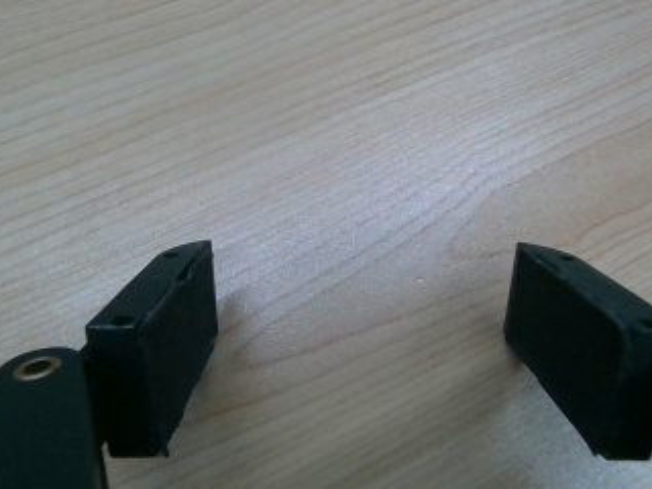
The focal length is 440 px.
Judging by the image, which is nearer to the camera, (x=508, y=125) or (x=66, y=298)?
(x=66, y=298)

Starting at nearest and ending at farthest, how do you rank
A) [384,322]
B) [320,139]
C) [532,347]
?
[532,347] → [384,322] → [320,139]

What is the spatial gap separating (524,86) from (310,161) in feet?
0.241

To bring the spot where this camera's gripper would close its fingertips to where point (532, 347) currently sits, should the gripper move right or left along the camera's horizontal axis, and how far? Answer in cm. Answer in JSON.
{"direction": "right", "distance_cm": 3.1}

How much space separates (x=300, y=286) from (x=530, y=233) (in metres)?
0.062

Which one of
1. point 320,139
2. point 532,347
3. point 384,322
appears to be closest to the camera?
point 532,347

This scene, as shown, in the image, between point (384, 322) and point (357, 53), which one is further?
point (357, 53)

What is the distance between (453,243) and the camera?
0.116 meters

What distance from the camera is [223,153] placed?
0.127m

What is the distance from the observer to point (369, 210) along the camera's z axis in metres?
0.119

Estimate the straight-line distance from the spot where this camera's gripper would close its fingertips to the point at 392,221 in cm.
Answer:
1.7

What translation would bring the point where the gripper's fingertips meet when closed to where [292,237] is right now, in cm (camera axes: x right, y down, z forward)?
(-1.7, -0.9, 0.2)

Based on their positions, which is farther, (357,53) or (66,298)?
(357,53)

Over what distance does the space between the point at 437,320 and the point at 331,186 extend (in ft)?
0.150

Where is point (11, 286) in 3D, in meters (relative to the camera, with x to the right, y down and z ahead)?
(-0.079, 0.010, 0.109)

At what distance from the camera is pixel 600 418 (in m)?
0.067

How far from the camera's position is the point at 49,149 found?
127mm

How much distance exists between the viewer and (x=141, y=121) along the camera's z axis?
0.132 m

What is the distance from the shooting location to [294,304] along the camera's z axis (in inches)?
4.25

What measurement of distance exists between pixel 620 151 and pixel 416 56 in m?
0.068

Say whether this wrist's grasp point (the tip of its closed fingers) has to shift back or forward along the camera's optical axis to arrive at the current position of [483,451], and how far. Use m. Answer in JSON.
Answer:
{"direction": "back", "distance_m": 0.019}

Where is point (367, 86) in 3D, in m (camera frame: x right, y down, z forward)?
(0.013, -0.050, 0.139)

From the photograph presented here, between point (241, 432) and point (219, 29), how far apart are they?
0.128 m

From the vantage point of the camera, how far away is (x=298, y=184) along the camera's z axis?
123mm

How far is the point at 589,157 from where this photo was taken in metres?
0.128

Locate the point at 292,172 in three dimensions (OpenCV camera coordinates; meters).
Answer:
(-0.009, -0.020, 0.125)

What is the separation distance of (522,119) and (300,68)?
0.071 metres
